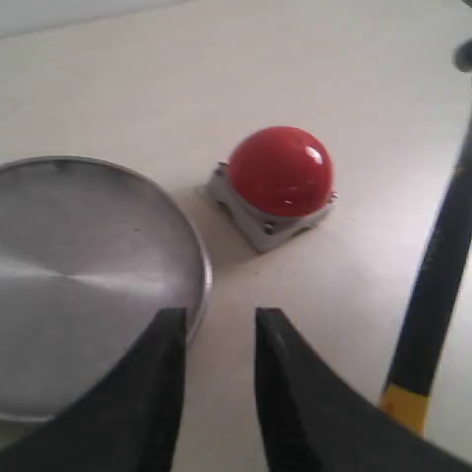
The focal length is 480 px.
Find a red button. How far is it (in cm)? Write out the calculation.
Pixel: (281, 167)
Opposite edges: (228, 172), (332, 172)
Span in the image = 332 − 228 = 104 px
Physical span ≈ 8.3 cm
Depth = focal length × physical span / span in the image = 480 × 8.3 / 104 = 38.3 cm
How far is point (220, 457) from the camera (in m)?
0.294
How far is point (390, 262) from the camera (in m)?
0.426
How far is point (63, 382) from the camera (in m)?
0.296
